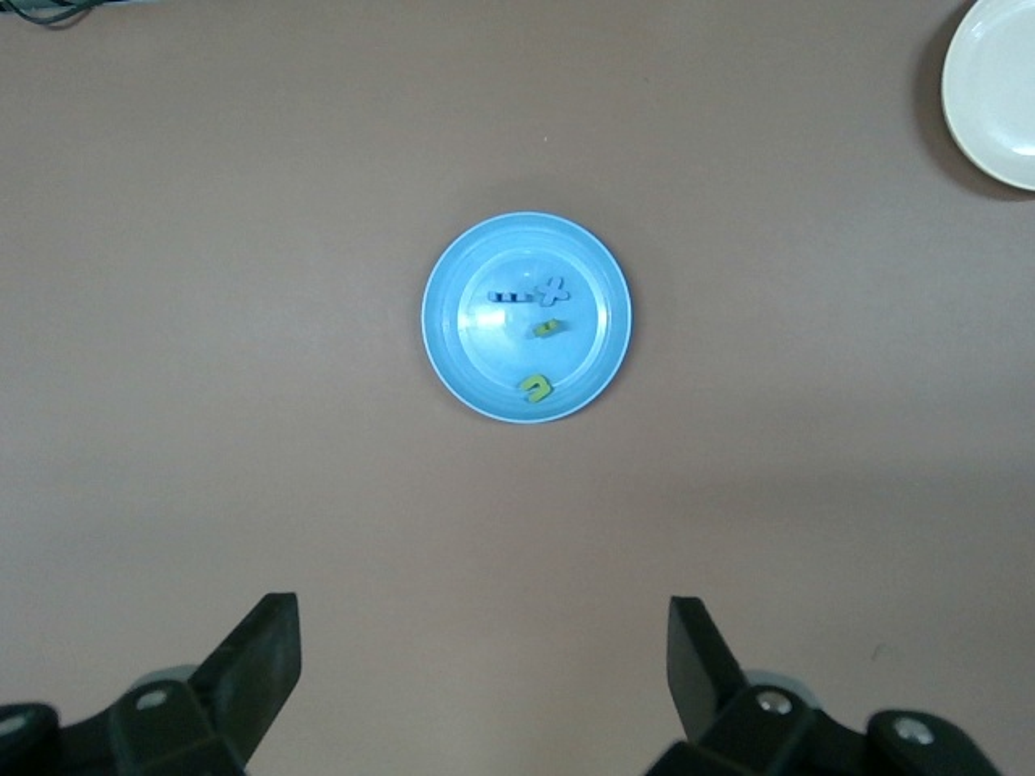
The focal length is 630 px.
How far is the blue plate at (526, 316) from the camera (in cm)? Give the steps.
Actual size: about 20.0 cm
Edges: (527, 212), (527, 422)
Size in pixels = 422 - 212 = 210 px
Distance from the camera = focal length * actual size / size in pixels = 630 * 20.0 / 210 = 60.0 cm
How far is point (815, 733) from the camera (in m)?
0.100
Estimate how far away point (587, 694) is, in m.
0.644
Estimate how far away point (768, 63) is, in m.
0.588
